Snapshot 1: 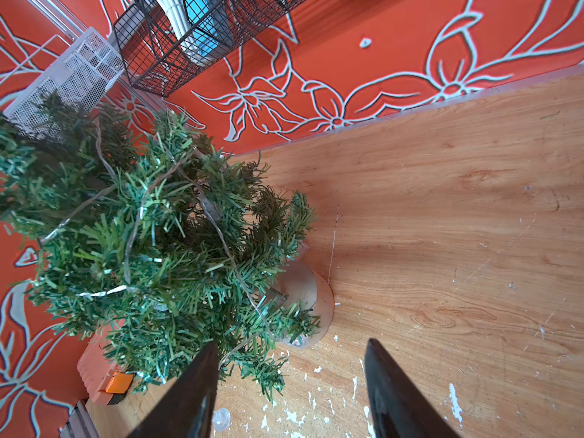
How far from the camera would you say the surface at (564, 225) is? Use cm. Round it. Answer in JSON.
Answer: {"result_cm": 26}
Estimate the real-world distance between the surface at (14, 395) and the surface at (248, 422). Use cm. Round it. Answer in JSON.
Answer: {"result_cm": 59}
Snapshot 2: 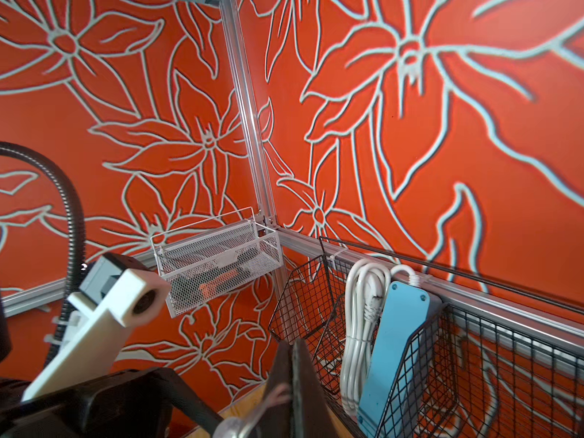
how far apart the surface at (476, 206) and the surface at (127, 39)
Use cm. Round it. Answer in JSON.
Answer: {"result_cm": 69}
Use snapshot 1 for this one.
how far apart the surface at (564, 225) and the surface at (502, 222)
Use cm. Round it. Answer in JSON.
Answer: {"result_cm": 5}
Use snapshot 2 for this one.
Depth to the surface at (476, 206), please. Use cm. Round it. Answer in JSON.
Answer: {"result_cm": 26}
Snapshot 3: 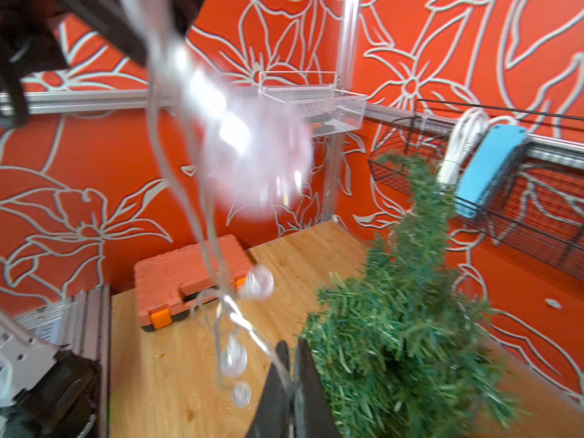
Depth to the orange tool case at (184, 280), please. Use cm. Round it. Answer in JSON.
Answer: {"result_cm": 60}
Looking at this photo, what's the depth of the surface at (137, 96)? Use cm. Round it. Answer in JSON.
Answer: {"result_cm": 50}
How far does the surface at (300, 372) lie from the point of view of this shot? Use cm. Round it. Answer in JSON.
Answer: {"result_cm": 8}
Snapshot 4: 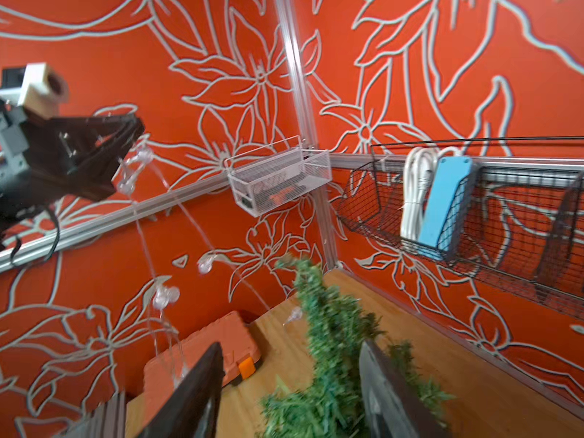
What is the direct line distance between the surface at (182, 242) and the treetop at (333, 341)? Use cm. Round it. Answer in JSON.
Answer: {"result_cm": 59}
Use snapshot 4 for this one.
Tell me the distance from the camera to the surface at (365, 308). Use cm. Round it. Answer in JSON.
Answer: {"result_cm": 72}
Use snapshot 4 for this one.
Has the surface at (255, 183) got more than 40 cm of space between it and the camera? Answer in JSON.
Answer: {"result": true}
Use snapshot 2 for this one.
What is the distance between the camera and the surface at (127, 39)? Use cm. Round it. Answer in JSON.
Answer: {"result_cm": 51}
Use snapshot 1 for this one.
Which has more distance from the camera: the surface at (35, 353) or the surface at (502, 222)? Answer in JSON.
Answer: {"result": "surface at (35, 353)"}
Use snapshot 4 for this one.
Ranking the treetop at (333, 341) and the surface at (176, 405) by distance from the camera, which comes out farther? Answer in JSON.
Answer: {"result": "treetop at (333, 341)"}
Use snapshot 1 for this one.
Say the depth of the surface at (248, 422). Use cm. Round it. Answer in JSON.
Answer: {"result_cm": 35}
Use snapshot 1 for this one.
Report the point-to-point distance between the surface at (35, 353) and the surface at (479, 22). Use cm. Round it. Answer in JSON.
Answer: {"result_cm": 105}
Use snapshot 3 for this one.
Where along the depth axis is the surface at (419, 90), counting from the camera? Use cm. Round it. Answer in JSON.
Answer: {"result_cm": 58}
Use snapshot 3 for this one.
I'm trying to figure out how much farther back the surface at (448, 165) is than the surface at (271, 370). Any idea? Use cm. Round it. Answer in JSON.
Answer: {"result_cm": 38}
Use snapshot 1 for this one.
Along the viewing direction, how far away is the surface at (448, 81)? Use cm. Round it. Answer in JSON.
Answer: {"result_cm": 43}
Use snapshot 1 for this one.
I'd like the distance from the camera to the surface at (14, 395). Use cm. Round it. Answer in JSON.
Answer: {"result_cm": 55}
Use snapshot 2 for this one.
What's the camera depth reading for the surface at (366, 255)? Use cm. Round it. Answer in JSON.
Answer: {"result_cm": 42}
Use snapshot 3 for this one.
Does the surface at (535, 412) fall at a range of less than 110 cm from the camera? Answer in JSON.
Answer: {"result": true}
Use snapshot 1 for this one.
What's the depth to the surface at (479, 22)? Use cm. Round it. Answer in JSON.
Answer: {"result_cm": 35}
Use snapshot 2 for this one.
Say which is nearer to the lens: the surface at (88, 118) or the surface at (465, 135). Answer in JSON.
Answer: {"result": "surface at (465, 135)"}
